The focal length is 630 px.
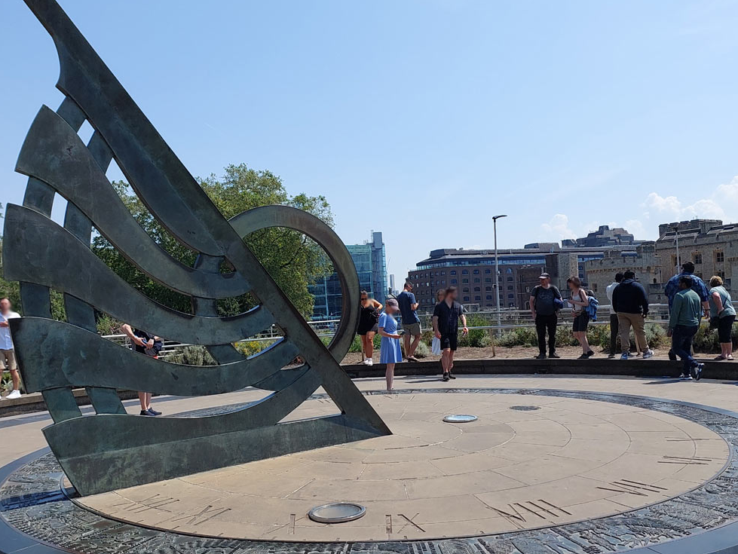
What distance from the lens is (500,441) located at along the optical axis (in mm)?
7007

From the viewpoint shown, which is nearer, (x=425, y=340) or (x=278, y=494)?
(x=278, y=494)

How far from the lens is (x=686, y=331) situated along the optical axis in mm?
11299

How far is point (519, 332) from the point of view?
58.1 feet

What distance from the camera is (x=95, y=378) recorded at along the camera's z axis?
547 cm

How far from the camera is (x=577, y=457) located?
617 cm

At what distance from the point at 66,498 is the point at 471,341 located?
1361 cm

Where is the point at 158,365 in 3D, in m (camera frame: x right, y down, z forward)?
(-2.00, 0.85, 5.88)

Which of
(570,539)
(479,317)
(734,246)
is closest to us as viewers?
(570,539)

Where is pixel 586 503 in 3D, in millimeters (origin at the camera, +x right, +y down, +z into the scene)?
(1654, 1733, 4751)

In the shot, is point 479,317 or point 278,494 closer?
point 278,494

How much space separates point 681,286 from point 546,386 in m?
3.10

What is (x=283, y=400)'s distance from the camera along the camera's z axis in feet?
22.0

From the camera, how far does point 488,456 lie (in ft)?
20.8

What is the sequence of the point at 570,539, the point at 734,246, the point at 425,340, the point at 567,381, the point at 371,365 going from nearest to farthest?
the point at 570,539 < the point at 567,381 < the point at 371,365 < the point at 425,340 < the point at 734,246

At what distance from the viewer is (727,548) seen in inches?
147

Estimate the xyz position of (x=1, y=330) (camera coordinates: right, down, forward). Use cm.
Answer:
(-676, 99, 1137)

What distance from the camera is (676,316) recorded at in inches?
442

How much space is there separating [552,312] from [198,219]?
9.55 m

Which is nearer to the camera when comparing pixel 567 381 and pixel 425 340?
pixel 567 381

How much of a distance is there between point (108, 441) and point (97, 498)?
0.49 meters

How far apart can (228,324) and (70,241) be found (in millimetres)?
1698

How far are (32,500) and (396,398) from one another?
623 cm
